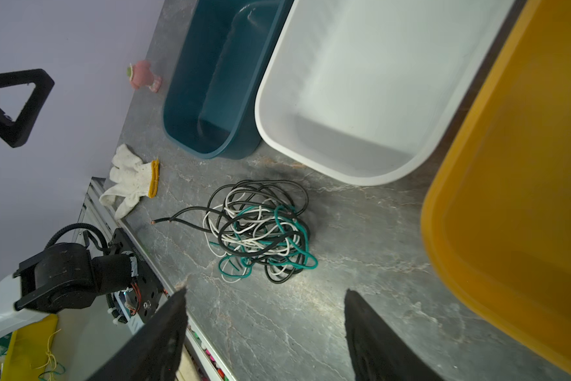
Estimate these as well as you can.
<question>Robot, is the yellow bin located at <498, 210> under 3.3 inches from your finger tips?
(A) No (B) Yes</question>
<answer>A</answer>
